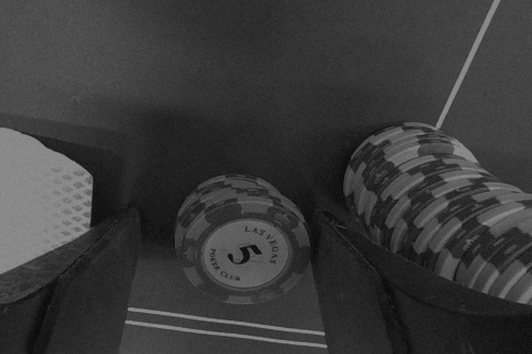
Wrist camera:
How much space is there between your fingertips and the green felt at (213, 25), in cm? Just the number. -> 6
